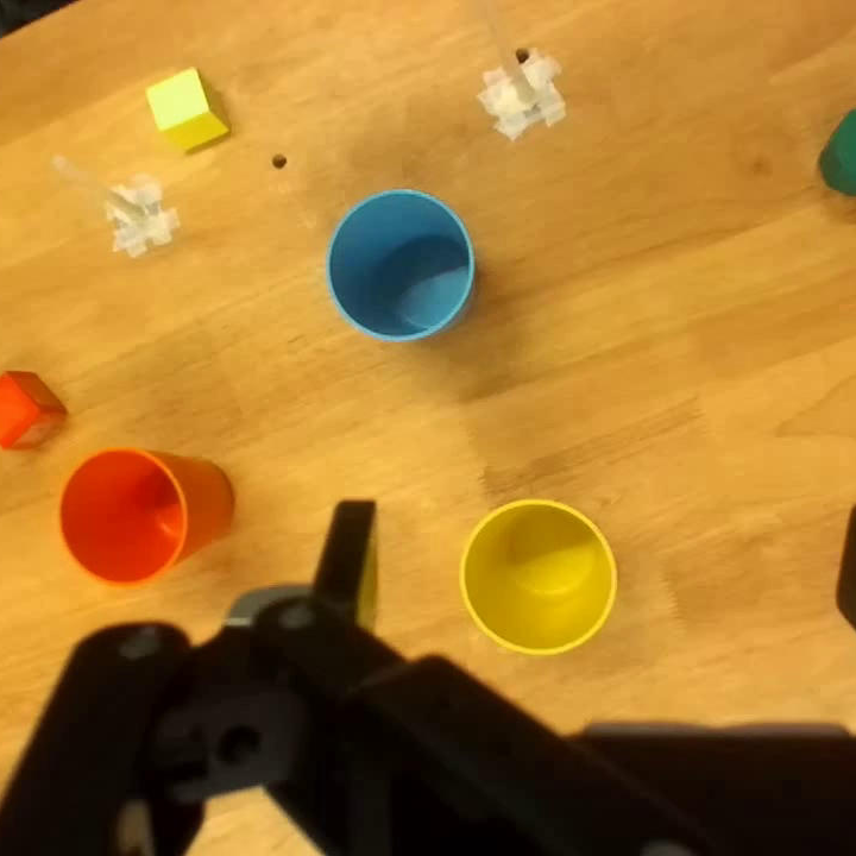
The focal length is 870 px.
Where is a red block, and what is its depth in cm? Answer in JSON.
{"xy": [18, 409], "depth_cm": 54.3}
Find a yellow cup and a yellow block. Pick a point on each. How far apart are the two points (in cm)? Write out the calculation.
Yellow cup: at (539, 578), depth ≈ 51.7 cm
Yellow block: at (188, 111), depth ≈ 51.9 cm
Difference in the image plane ≈ 34.7 cm
Depth difference = 51.9 − 51.7 = 0.2 cm
Distance = √(difference in the image plane² + depth difference²) = √(34.7² + 0.2²) = 34.7 cm
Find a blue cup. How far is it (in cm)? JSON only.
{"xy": [400, 266], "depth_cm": 52.4}
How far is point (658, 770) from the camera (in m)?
0.09
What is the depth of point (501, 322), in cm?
51.9
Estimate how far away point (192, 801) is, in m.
0.11
